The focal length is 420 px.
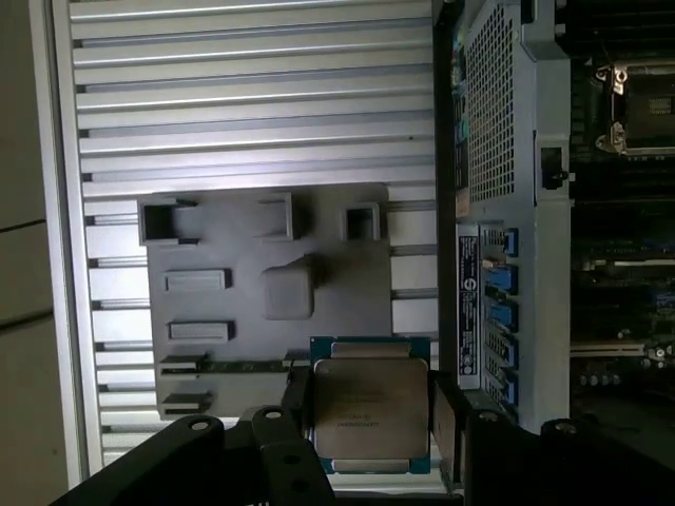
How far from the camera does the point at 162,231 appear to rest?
1.197 feet

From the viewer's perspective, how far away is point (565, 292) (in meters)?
0.20

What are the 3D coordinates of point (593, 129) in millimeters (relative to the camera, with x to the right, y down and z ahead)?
(209, -106, 338)

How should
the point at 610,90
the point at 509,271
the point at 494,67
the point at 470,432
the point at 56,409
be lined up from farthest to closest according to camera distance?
1. the point at 56,409
2. the point at 610,90
3. the point at 494,67
4. the point at 509,271
5. the point at 470,432

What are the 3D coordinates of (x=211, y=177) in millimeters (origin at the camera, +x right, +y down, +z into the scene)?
(-115, -72, 375)

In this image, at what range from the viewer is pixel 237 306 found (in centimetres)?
37.5

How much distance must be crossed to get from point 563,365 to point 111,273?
371 millimetres

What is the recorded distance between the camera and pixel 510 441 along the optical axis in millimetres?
102

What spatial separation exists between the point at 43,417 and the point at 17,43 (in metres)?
1.11

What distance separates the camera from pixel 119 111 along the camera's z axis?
0.38 metres

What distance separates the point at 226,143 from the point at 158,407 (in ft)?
0.79

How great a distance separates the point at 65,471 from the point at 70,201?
1281mm

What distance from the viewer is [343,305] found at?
0.37m

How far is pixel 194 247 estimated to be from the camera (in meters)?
0.37

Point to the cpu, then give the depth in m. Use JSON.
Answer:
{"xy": [369, 405], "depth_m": 0.155}

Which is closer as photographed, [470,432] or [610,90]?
[470,432]

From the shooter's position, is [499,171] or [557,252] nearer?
[557,252]

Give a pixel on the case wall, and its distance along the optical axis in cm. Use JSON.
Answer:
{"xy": [496, 158], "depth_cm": 24.9}

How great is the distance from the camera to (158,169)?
0.38 meters
